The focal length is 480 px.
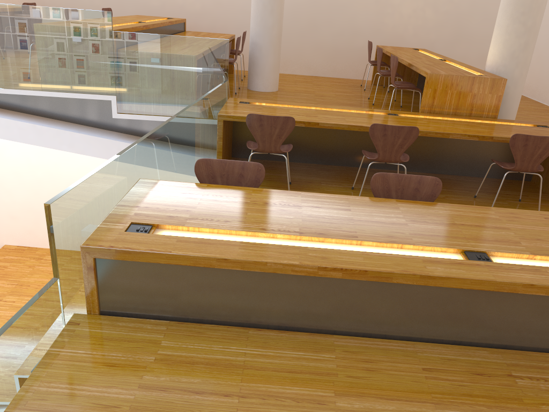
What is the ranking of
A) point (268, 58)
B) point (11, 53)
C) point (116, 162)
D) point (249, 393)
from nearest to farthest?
point (249, 393), point (116, 162), point (11, 53), point (268, 58)

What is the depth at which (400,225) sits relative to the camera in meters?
2.20

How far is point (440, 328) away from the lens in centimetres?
191

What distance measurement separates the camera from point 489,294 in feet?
6.04

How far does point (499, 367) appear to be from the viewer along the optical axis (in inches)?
71.5

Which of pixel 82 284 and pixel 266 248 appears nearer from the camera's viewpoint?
pixel 266 248

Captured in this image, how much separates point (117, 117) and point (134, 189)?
8.73ft

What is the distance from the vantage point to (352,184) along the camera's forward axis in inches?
174

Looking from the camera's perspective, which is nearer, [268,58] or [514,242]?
[514,242]

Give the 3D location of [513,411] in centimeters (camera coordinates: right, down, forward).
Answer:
(81, 70, 162)

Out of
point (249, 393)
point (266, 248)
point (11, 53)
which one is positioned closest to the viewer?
point (249, 393)

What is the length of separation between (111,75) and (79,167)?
4921 mm

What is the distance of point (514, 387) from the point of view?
5.66 ft

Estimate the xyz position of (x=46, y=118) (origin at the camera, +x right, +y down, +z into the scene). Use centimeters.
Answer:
(-236, -91, 494)

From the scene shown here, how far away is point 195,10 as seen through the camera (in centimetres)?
782

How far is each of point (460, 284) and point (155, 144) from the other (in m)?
1.84

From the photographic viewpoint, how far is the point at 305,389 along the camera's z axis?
164 centimetres

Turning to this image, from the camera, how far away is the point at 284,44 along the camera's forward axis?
7.97m

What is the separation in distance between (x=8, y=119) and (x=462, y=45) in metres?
6.79

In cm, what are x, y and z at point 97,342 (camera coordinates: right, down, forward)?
(-67, 51, 179)

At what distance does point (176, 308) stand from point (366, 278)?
2.52 ft

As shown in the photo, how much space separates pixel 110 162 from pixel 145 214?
0.33 meters

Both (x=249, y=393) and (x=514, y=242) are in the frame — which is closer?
(x=249, y=393)
